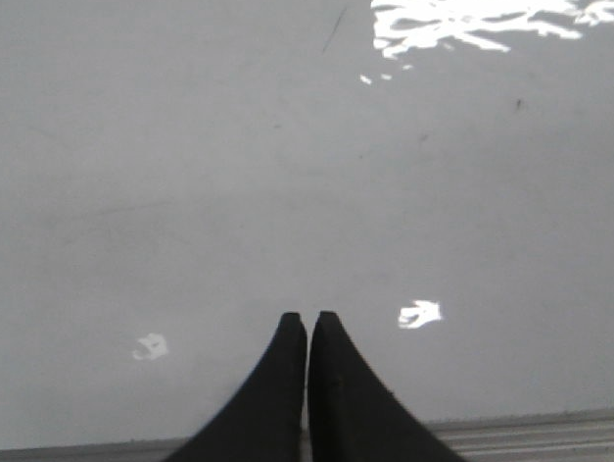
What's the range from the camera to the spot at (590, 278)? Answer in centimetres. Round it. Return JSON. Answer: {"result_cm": 15}
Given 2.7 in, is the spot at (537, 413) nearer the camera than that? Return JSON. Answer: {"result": false}
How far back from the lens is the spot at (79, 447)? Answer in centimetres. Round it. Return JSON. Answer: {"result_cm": 17}
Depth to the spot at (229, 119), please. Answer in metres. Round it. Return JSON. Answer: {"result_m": 0.17}
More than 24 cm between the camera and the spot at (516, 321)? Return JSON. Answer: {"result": false}
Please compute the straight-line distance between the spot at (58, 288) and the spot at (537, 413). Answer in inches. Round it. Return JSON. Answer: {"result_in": 6}
